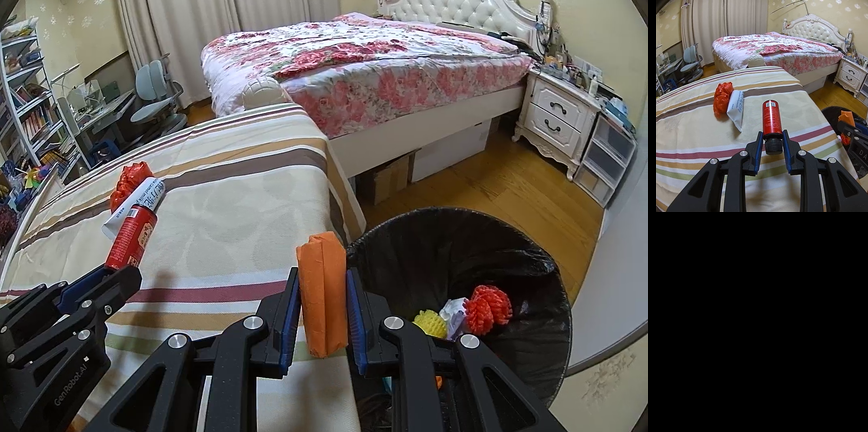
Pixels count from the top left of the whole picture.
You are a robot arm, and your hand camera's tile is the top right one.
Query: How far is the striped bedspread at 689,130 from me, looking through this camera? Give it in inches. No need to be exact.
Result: about 7 in
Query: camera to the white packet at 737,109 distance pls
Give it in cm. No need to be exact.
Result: about 17 cm
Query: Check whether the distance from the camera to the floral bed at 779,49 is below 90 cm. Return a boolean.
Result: true
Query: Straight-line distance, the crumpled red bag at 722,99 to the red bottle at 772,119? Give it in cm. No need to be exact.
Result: about 11 cm
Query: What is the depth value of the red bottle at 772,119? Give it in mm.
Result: about 117 mm
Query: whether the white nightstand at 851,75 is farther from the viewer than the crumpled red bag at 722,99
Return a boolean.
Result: true
